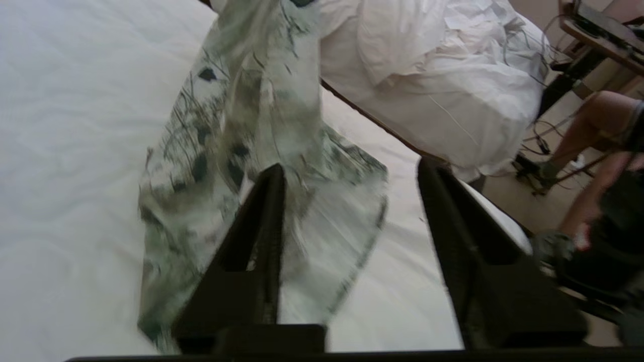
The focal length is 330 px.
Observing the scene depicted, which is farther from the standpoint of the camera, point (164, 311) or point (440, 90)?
point (440, 90)

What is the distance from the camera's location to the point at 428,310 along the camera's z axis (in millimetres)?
402

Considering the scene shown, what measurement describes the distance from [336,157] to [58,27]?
48.9cm

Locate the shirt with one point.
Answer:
(241, 111)

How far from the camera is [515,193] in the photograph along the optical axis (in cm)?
165.6

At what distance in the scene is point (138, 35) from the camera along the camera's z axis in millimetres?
570

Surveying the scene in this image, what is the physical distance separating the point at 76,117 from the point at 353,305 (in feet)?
1.400

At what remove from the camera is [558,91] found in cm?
123.0

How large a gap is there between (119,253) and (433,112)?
94.4 centimetres

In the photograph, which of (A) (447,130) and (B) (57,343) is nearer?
(B) (57,343)

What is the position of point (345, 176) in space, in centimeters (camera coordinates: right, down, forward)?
(3.3, -1.2, 47.8)

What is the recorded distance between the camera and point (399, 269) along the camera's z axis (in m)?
0.426

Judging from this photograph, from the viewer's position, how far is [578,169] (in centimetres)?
176.1

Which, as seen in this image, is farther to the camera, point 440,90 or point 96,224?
point 440,90

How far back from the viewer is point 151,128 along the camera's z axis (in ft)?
1.439

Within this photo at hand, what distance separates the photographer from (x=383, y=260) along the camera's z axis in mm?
427

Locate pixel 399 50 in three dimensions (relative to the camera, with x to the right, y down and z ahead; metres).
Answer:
(0.224, -0.392, 0.948)

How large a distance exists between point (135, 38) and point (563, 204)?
201.0 centimetres

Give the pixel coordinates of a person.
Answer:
[593,126]
